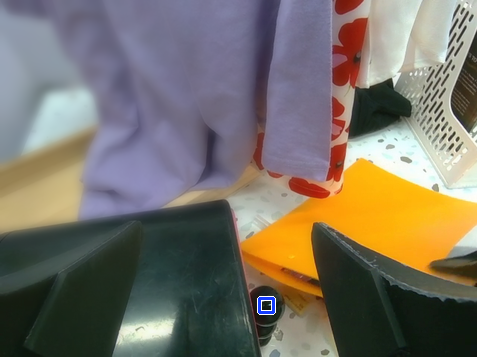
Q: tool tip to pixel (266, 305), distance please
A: About 10.5cm
